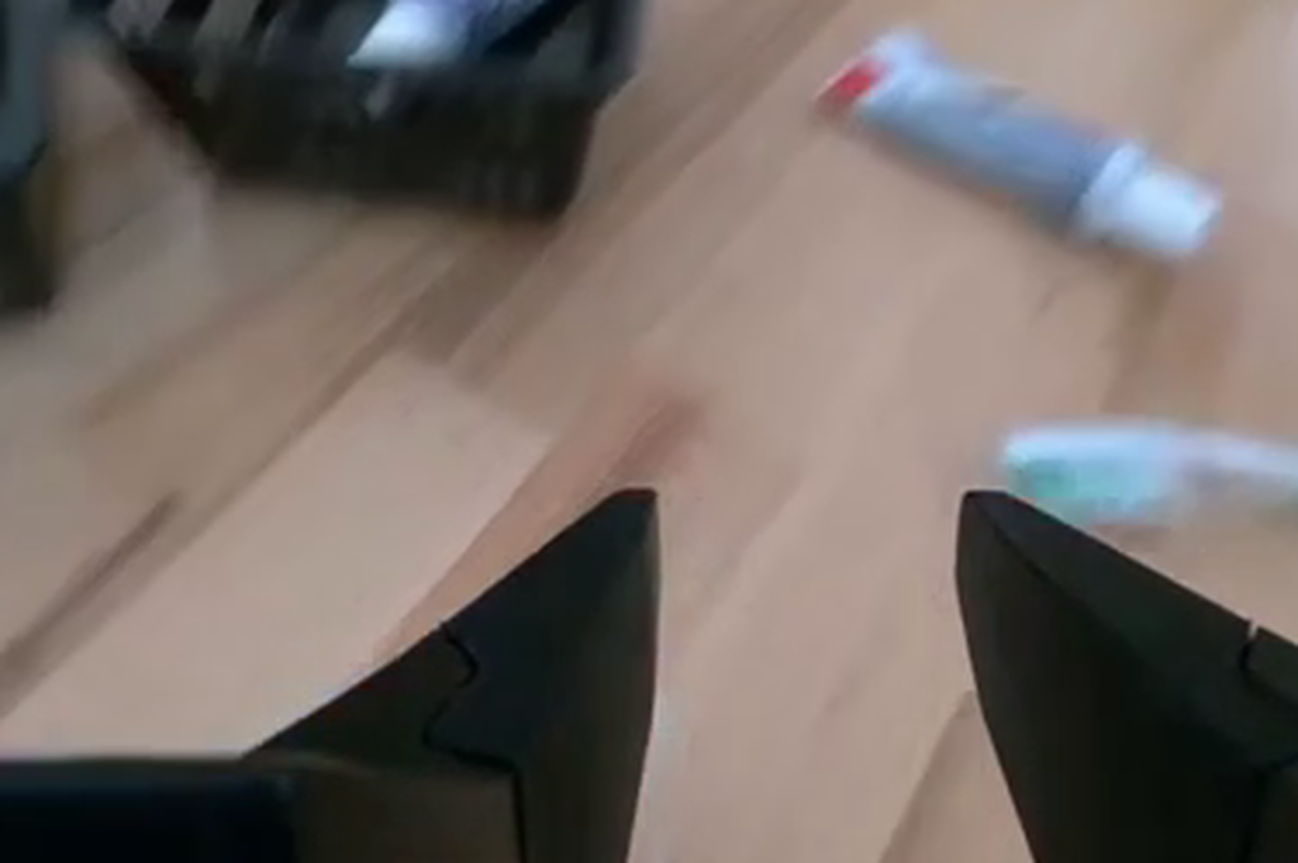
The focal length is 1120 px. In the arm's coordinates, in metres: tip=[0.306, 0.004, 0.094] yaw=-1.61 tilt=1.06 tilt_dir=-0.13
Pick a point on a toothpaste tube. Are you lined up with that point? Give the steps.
Toothpaste tube: pixel (1085, 177)
Going straight down, the gripper lands at: (687, 854)
Gap right in the image: about 0.089 m
Gap up in the image: about 0.148 m
Image right, in the arm's axes = (cos(yaw), sin(yaw)) = (cos(-1.61), sin(-1.61)) = (-0.039, -0.999)
Image up, in the arm's axes = (-sin(yaw), cos(yaw)) = (0.999, -0.039)
Move = gap right * image right + gap up * image up = 0.089 * (-0.039, -0.999) + 0.148 * (0.999, -0.039) = (0.144, -0.095) m
Target = tip + move = (0.306, 0.004) + (0.144, -0.095) = (0.450, -0.091) m
Length of the move = sqrt(0.144^2 + (-0.095)^2) = 0.173 m
Lined up (within 0.02 m)? 0.173 >= 0.02, so no
